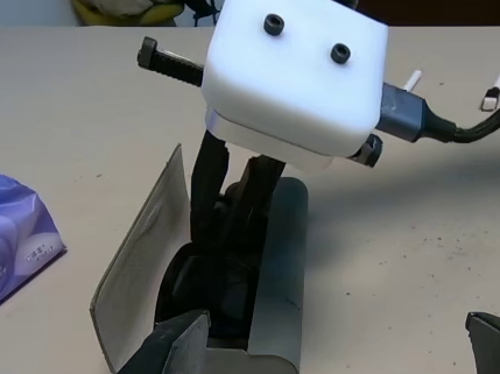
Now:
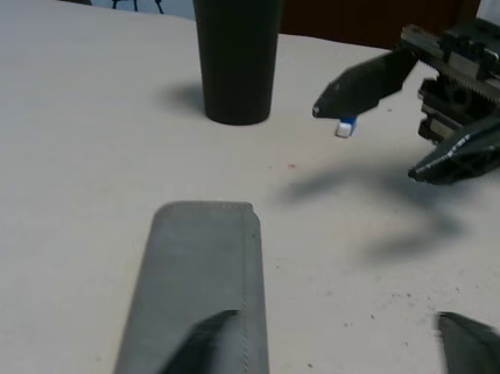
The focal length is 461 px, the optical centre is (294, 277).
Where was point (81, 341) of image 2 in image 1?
hidden
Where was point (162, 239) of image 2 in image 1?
hidden
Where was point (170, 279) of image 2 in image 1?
hidden
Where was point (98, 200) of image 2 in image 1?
hidden
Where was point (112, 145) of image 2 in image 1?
[195, 140]
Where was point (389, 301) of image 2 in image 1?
[420, 243]
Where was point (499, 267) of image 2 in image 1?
out of view
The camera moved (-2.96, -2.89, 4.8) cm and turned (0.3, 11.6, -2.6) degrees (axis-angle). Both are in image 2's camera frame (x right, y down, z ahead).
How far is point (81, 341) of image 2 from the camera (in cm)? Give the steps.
Same point in image 1: hidden, so can't triangulate
Estimated depth ≈ 20.0 cm
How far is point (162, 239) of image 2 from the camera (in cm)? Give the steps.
Same point in image 1: hidden, so can't triangulate
Estimated depth ≈ 22.0 cm
